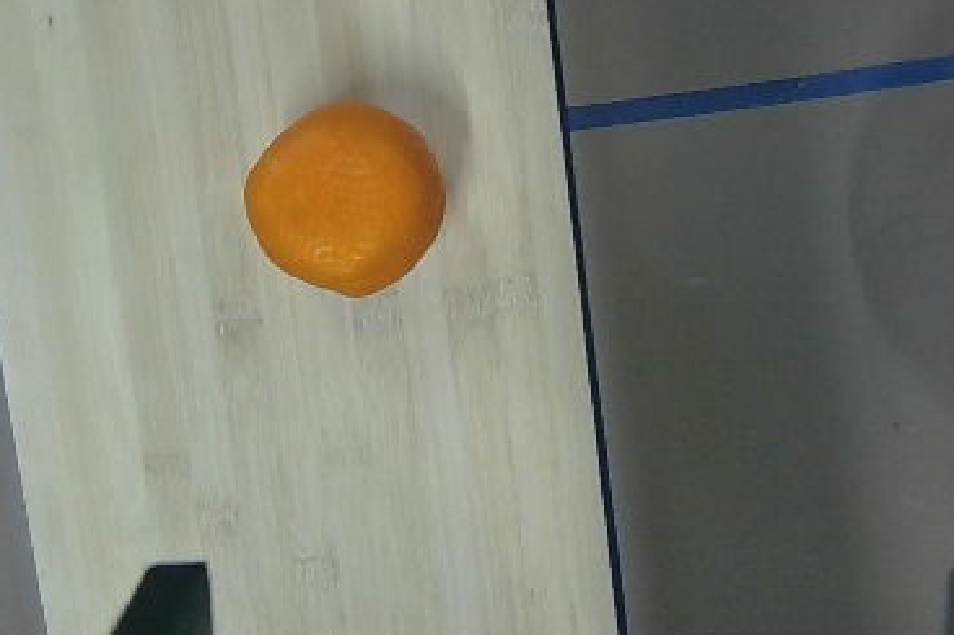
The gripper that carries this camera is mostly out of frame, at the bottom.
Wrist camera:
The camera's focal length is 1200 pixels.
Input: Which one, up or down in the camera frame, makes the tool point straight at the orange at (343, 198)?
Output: up
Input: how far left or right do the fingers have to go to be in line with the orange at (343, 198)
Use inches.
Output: left by 2.3 in
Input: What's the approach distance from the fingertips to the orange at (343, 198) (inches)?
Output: 10.8 in
